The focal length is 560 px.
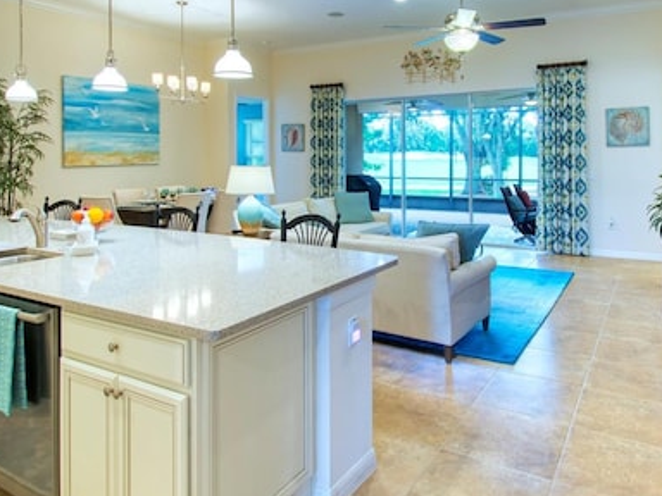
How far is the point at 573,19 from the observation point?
7435 mm

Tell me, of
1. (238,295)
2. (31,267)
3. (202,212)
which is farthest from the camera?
(202,212)

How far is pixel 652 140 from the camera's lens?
7.05 meters

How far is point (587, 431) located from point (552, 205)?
17.7 ft

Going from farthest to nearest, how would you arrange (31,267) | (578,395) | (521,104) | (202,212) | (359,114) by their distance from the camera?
1. (359,114)
2. (521,104)
3. (202,212)
4. (578,395)
5. (31,267)

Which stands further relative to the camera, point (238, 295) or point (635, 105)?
point (635, 105)

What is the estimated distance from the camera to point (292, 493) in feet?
7.19

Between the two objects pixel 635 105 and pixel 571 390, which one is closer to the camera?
pixel 571 390

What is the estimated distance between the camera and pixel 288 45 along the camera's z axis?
9.71 metres

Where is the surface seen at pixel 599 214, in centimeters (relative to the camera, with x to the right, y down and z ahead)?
(373, -47, 758)

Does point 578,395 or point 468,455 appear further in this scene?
point 578,395

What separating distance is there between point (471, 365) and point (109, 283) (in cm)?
256

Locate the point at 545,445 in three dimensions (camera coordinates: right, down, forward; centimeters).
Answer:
(107, 98, 280)

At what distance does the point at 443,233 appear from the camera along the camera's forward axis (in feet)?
14.7

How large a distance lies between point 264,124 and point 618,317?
7199mm

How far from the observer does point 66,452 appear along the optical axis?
2.10 meters

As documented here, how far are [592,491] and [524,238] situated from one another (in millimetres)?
6848

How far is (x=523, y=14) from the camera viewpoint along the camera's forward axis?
7.44 m

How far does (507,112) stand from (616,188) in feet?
6.49

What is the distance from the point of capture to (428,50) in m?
8.56

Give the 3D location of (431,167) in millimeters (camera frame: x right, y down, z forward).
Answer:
(1686, -1342, 9184)

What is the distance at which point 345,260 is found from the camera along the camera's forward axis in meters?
2.64

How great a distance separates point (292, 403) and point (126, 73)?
740 cm
